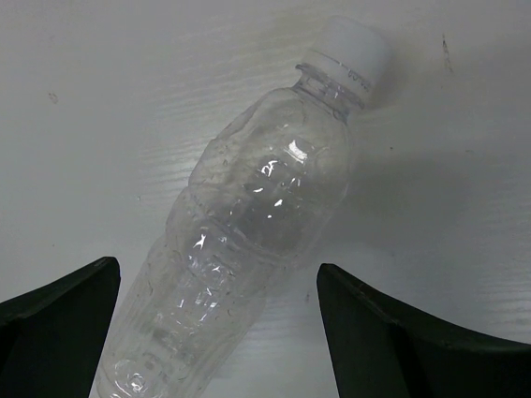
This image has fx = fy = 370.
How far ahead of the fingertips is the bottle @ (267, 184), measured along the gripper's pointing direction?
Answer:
1.0 inches
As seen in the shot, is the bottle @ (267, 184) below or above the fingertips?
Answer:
above
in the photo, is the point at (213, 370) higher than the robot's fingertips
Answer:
no
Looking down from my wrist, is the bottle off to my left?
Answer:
no
